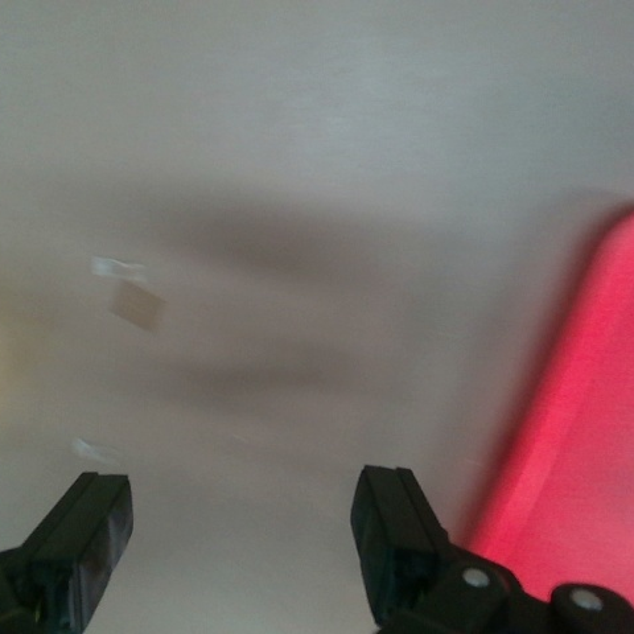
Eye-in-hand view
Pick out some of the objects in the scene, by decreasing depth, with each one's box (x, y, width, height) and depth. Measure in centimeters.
clear tape piece: [71, 437, 52, 29], 35.2 cm
small brown tape piece: [111, 281, 54, 51], 31.8 cm
clear tape piece: [91, 256, 57, 27], 31.3 cm

